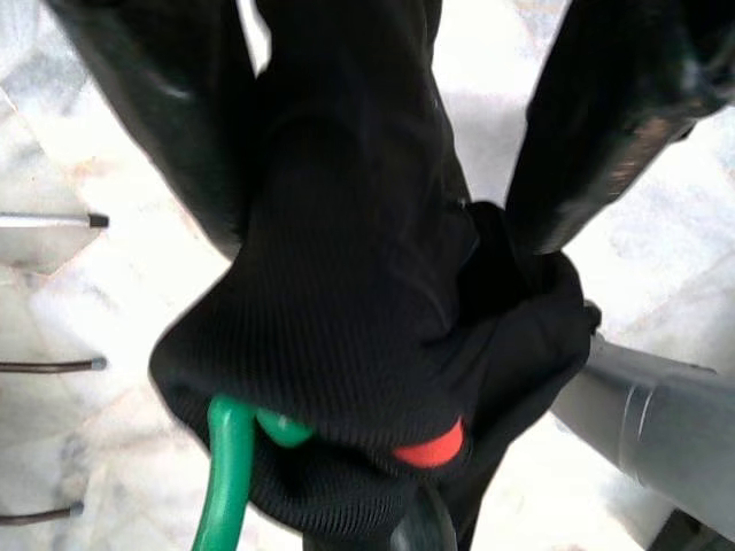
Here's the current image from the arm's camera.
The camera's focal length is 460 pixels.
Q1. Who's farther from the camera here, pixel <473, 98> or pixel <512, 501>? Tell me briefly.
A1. For pixel <473, 98> versus pixel <512, 501>, the deeper object is pixel <512, 501>.

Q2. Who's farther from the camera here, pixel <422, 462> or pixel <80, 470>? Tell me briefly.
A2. For pixel <422, 462> versus pixel <80, 470>, the deeper object is pixel <80, 470>.

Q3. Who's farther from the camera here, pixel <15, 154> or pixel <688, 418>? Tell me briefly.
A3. For pixel <15, 154> versus pixel <688, 418>, the deeper object is pixel <15, 154>.

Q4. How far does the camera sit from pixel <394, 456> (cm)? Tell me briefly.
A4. From the viewpoint of this photo, pixel <394, 456> is 6.4 cm away.

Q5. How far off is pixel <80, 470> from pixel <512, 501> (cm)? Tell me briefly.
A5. Pixel <512, 501> and pixel <80, 470> are 97.8 cm apart.

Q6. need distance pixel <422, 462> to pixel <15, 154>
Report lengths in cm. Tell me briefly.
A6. Going straight from pixel <422, 462> to pixel <15, 154> covers 109.7 cm.

